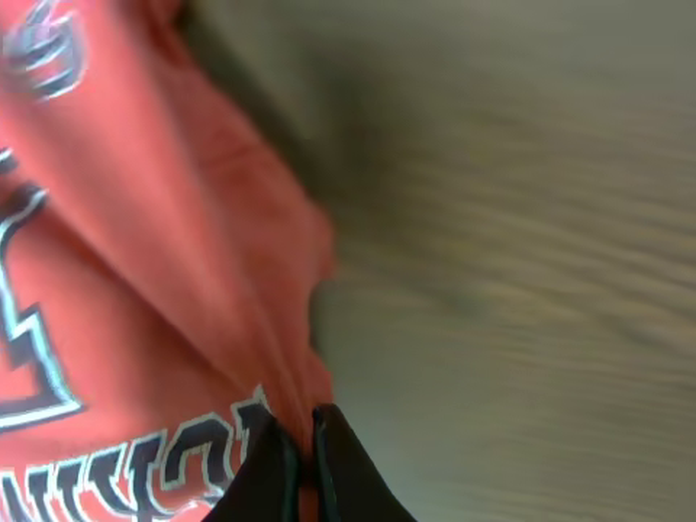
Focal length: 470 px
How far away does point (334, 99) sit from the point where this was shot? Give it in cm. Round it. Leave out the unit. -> 24
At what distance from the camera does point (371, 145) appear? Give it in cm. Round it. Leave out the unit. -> 24
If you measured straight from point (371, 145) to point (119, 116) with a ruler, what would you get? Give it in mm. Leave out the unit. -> 118
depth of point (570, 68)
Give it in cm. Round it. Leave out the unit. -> 26
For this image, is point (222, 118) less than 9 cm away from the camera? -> no
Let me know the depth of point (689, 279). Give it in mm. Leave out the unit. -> 256
